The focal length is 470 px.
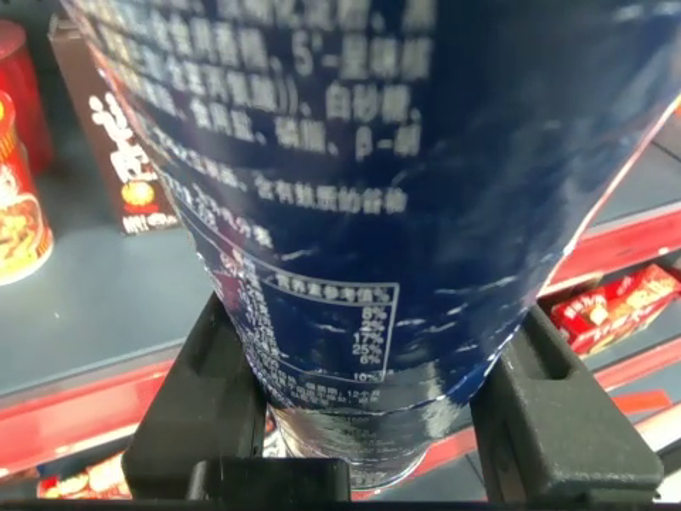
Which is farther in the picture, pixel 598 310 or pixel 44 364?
pixel 598 310

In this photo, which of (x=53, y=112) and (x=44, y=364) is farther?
(x=53, y=112)

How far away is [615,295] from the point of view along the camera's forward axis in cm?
71.4

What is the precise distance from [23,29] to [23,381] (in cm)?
26.2

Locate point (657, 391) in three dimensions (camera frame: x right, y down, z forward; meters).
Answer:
(0.712, 0.306, 1.077)

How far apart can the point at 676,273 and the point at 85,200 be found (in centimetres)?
87.1

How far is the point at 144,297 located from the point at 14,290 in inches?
3.36

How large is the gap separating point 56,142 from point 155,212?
0.501ft

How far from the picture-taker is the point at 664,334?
0.77 metres

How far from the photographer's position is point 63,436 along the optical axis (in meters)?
0.26

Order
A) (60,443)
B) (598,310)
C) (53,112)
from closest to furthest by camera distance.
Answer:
(60,443) → (53,112) → (598,310)

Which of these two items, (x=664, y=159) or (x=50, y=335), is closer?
(x=50, y=335)

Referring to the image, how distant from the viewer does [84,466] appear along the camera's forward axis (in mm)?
512

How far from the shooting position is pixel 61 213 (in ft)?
1.15

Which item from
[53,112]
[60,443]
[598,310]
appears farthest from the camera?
[598,310]

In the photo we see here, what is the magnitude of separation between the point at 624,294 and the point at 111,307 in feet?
2.33

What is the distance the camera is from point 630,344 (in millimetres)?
760

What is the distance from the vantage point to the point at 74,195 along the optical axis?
0.37m

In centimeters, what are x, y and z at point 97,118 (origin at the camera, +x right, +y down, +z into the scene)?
(-14.6, -8.2, 27.4)

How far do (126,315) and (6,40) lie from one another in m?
0.22

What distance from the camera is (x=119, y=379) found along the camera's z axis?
0.887 ft

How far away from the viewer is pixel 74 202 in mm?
361

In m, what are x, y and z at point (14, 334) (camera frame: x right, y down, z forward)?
(-0.201, 0.049, 0.278)
